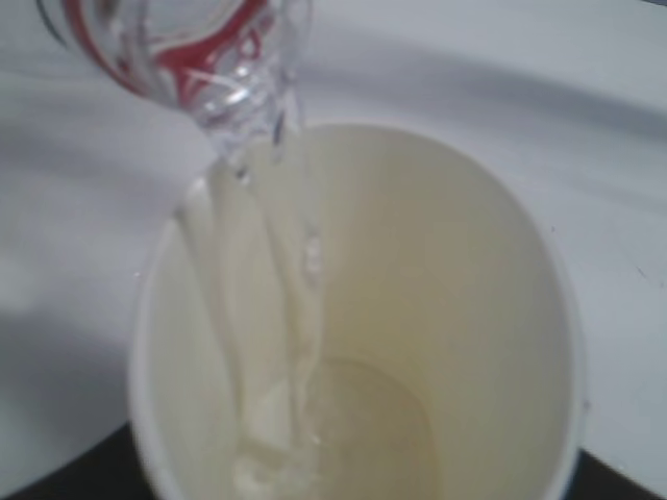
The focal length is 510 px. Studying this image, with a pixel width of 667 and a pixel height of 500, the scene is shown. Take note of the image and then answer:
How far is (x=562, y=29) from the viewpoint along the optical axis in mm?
438

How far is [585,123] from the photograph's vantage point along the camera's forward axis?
0.35 metres

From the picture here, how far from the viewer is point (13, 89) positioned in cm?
25.9

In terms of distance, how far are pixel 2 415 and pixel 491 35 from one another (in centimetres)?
39.4

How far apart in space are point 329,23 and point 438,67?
0.270 ft

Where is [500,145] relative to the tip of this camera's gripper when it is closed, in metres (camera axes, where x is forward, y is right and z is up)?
(0.194, 0.098, 0.088)

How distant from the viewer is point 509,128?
1.076 feet

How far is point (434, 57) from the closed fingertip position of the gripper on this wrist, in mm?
302

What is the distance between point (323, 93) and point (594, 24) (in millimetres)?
297

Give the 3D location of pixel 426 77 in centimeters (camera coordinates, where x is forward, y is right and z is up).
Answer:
(34.9, 6.1, 10.8)

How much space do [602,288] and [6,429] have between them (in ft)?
0.83

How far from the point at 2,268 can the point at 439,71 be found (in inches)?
11.24

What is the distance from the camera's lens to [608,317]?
24.1 centimetres

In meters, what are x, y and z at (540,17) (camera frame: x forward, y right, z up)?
(0.445, 0.175, 0.188)

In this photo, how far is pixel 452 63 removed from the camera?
368mm

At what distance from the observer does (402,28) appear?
384 mm

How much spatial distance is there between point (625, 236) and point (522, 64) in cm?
16.9

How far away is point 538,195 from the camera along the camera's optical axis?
0.944ft

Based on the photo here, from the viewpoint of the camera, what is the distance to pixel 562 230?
10.73 inches

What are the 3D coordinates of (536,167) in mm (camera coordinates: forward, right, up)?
(306, 118, 41)
